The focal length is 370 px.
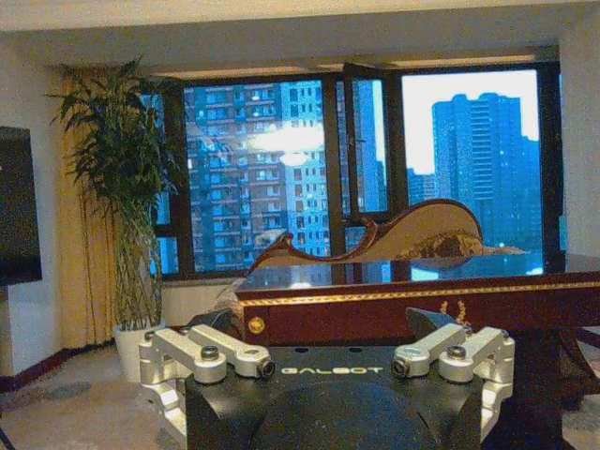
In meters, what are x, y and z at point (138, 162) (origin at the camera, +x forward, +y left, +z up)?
(2.054, 0.907, 0.370)

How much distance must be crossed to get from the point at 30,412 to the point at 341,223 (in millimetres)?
2269

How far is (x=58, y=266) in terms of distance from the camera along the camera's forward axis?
2392 millimetres

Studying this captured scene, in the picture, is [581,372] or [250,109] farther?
[250,109]

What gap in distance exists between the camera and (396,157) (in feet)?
9.911

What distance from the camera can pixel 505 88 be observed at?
3098 mm

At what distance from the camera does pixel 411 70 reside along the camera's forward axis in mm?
3019

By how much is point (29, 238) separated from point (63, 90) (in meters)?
1.174

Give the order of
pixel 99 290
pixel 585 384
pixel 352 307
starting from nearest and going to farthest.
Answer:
pixel 352 307 → pixel 585 384 → pixel 99 290

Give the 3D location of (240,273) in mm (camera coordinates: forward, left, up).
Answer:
(2949, 487, -349)

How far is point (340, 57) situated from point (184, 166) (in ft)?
4.844

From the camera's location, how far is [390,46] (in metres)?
2.559

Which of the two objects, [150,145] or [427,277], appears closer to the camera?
[427,277]

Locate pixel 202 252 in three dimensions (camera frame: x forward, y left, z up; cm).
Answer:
(296.6, 78.9, -18.6)

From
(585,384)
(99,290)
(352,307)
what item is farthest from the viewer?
(99,290)

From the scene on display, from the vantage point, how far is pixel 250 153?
296.2 centimetres

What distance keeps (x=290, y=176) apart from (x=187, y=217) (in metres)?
0.874

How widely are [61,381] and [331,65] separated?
9.236ft

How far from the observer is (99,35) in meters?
2.011

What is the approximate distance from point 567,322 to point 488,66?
276.7 centimetres

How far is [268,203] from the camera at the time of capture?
2.996 meters

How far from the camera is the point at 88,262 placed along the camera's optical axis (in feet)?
8.141

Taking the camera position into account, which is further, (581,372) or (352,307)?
(581,372)
